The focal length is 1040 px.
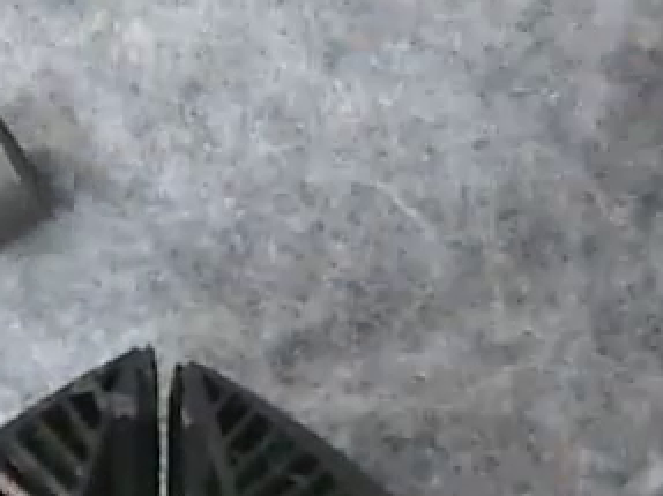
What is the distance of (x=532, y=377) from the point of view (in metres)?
0.144

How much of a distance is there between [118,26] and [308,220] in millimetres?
39

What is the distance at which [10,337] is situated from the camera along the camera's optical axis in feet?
0.465

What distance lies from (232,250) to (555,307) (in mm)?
45

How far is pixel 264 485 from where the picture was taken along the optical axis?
10.7 centimetres

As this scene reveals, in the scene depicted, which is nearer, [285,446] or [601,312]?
[285,446]

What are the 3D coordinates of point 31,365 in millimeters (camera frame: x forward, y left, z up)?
(142, 41, -16)

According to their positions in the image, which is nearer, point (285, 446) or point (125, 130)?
point (285, 446)

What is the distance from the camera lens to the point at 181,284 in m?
0.144

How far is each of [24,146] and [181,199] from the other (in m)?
0.024

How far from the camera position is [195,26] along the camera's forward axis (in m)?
0.148

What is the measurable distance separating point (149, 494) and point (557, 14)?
0.086 m

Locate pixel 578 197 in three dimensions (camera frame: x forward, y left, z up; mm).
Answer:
(147, -34, 7)

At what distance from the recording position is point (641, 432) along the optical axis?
14.4 centimetres

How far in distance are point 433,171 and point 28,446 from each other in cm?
6.8

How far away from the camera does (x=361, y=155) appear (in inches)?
5.78

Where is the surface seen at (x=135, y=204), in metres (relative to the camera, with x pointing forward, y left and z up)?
(0.145, 0.028, 0.006)

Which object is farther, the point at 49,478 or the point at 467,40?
the point at 467,40

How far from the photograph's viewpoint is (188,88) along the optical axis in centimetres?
14.7

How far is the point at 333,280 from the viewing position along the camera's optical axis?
145 millimetres

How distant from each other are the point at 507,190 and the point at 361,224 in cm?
2.1
